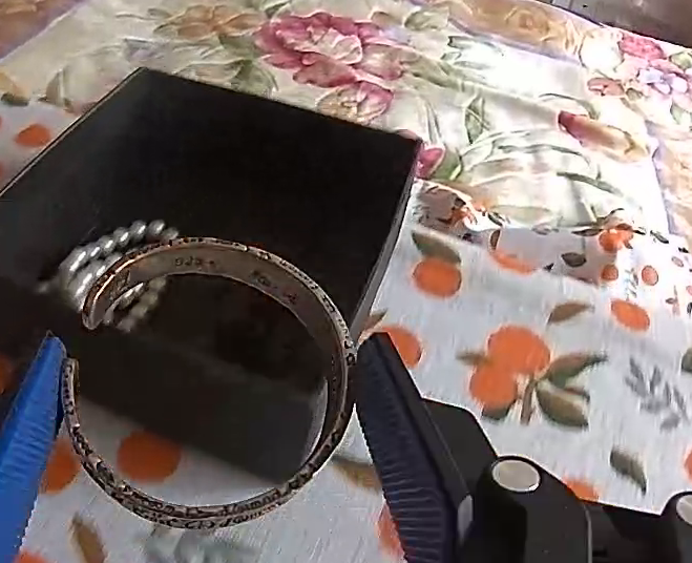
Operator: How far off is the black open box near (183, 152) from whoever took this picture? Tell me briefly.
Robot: Close to 10.7 inches.
